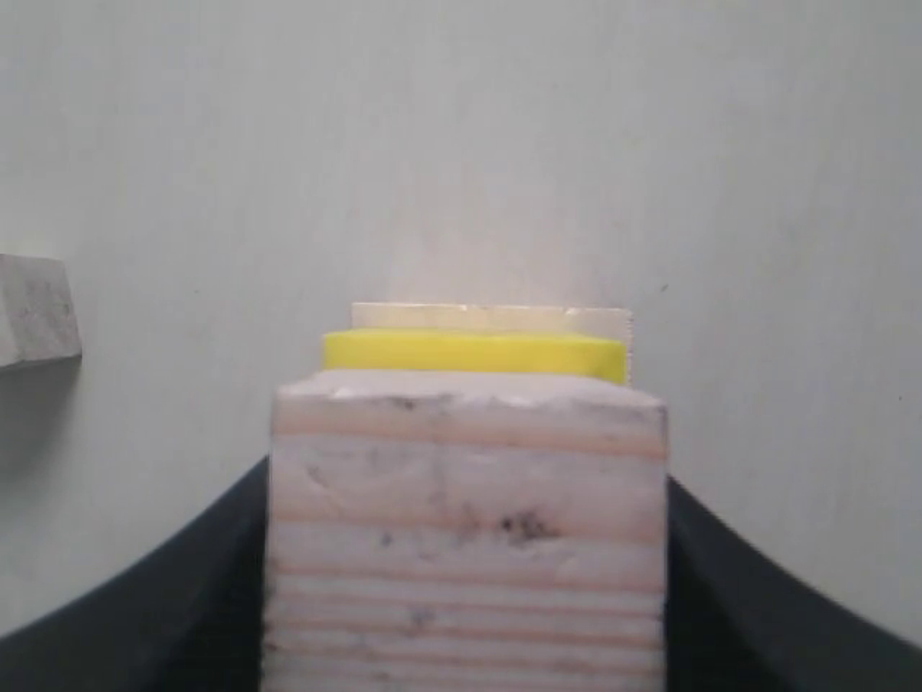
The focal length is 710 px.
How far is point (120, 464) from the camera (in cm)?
27.8
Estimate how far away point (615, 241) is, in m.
0.277
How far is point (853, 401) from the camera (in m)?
0.276
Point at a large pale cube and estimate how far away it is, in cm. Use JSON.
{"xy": [468, 519], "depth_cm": 8.4}
